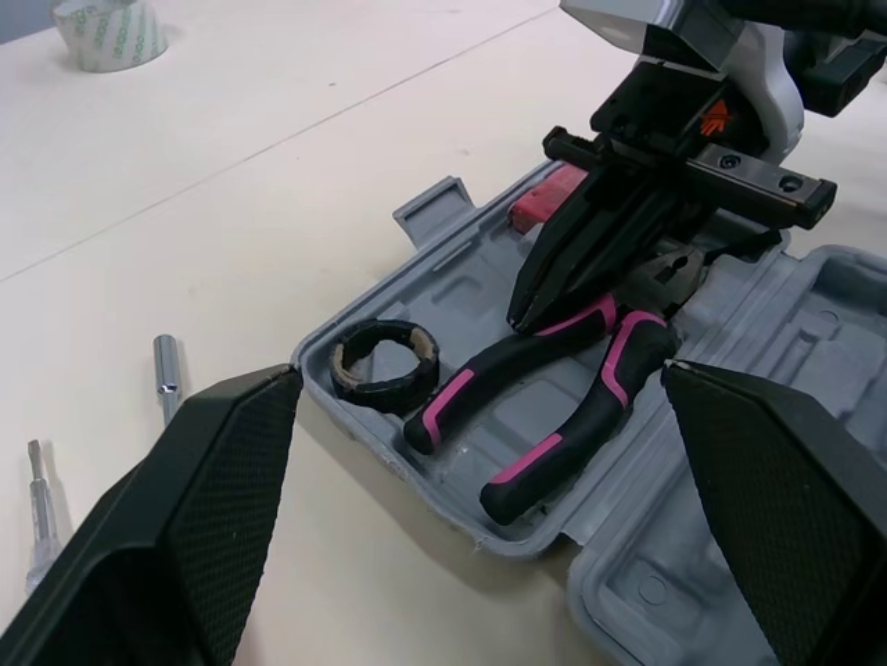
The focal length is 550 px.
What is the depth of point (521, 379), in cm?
20.8
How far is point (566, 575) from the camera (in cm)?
16.7
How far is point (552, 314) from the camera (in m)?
0.201
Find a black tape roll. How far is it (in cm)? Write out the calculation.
Position in the image: (392, 396)
Edge pixels: (330, 364), (438, 369)
Apparent span = sqrt((438 - 330)^2 + (369 - 364)^2) = 108 px
Actual span ≈ 4.2 cm
Depth = focal length * actual span / apparent span = 550 * 4.2 / 108 = 21.4 cm
